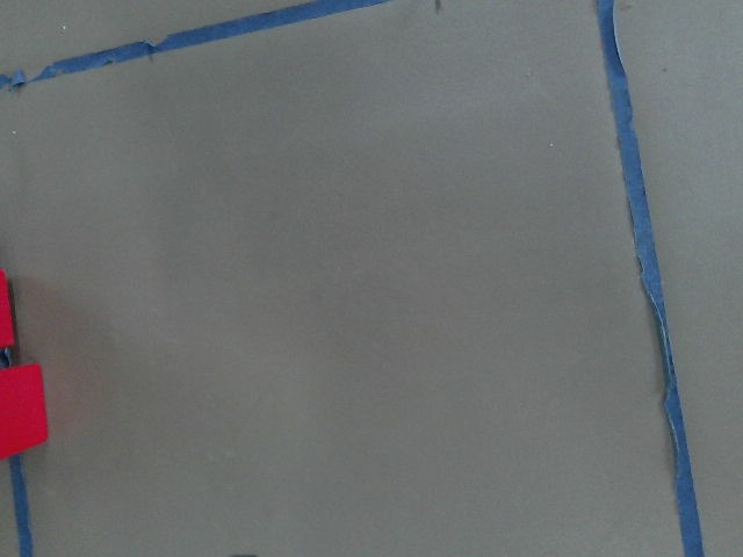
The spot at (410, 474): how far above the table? 0.000 meters.
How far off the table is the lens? 0.312 meters.
